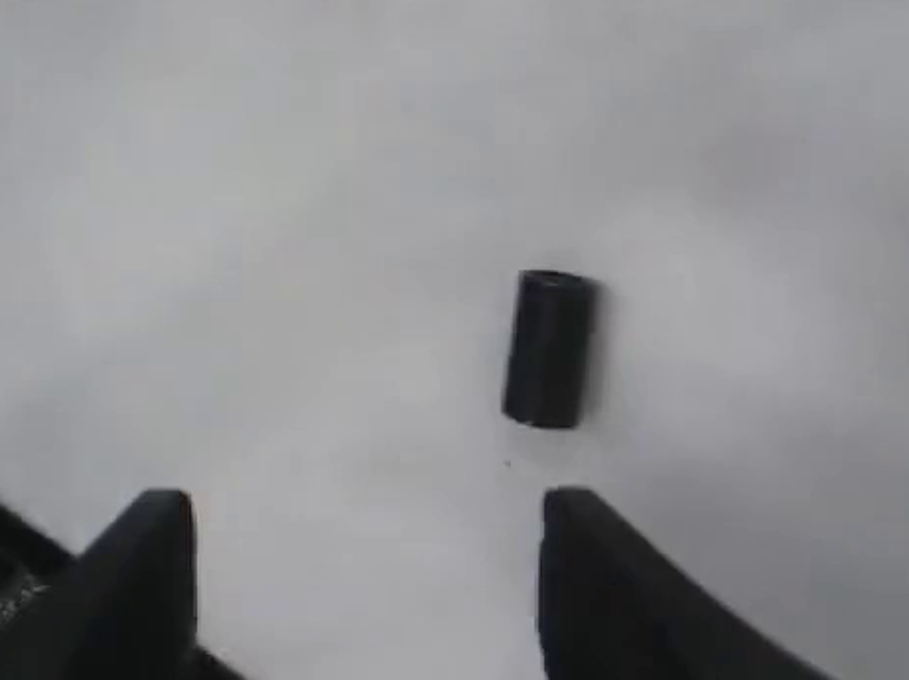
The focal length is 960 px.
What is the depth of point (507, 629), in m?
0.246
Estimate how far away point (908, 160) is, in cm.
21.0
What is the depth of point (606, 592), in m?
0.094
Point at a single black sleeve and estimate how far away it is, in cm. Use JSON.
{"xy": [547, 347], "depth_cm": 22.3}
